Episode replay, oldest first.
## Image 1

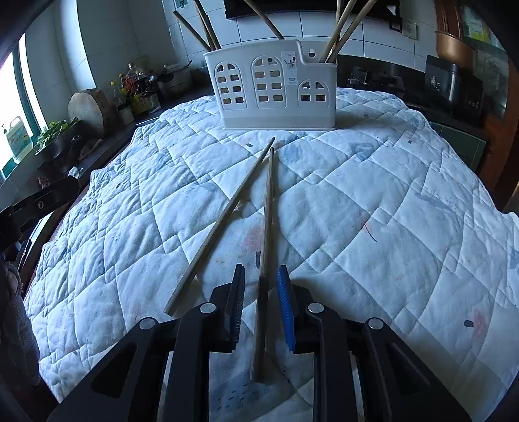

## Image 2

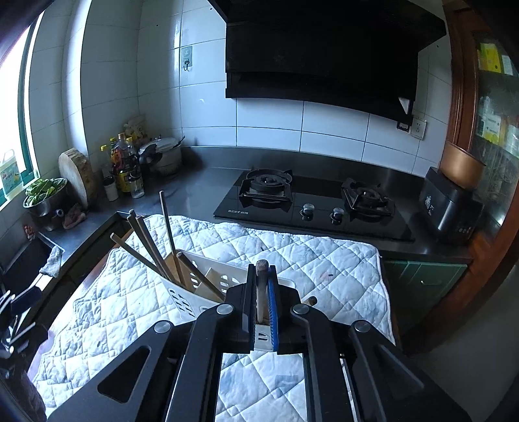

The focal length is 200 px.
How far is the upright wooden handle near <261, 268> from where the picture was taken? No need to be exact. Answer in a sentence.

I'd say 12 centimeters.

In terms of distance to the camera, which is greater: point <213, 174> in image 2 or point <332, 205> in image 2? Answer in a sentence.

Point <213, 174> in image 2 is further.

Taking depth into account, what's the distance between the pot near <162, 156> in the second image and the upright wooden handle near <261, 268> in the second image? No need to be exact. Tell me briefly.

About 95 centimeters.

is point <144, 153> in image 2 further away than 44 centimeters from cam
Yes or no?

Yes

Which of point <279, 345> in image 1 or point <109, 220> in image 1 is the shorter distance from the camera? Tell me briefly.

Looks like point <279, 345> in image 1.

